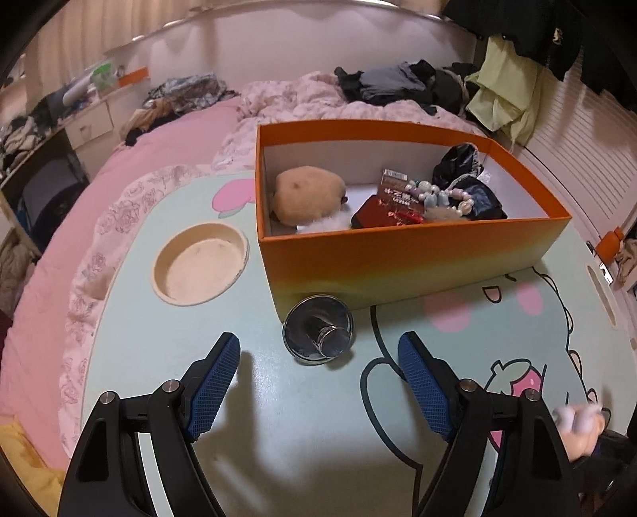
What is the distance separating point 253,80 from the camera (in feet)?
3.202

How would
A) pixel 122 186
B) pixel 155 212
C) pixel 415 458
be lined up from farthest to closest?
1. pixel 122 186
2. pixel 155 212
3. pixel 415 458

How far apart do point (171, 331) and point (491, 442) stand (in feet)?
0.675

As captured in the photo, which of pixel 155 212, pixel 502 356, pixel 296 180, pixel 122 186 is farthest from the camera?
pixel 122 186

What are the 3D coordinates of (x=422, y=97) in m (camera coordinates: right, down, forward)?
(0.439, -0.734, 0.781)

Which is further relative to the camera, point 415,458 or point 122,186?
point 122,186

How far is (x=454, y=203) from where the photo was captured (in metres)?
0.167

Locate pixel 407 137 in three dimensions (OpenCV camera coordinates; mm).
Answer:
(77, -116, 180)

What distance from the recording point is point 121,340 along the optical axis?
0.402ft

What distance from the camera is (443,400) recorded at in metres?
0.063

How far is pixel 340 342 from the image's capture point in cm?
11.2

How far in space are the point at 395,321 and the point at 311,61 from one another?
1.339 metres

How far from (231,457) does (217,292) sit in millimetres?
101

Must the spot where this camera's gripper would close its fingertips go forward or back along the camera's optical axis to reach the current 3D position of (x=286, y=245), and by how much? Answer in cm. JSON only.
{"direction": "back", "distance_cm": 4.3}

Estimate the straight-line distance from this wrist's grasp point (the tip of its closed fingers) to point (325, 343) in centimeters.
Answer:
2.2

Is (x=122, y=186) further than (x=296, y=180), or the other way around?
(x=122, y=186)

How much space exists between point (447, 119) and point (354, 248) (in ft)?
3.211

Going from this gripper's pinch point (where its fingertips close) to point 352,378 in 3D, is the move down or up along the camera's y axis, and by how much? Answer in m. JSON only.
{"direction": "down", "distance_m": 0.022}

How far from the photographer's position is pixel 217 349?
9.8cm

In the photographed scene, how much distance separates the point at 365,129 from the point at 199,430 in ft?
0.704

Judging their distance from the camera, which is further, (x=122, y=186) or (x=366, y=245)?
(x=122, y=186)

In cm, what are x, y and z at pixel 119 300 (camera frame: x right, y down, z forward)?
(-15.2, 2.3, 14.1)

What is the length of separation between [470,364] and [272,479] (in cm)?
12.8

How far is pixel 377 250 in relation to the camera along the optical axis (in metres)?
0.097

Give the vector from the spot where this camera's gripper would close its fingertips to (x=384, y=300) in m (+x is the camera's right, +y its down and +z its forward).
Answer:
(0.039, -0.017, 0.010)

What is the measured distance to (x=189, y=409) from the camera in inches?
2.40

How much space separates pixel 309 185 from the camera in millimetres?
166
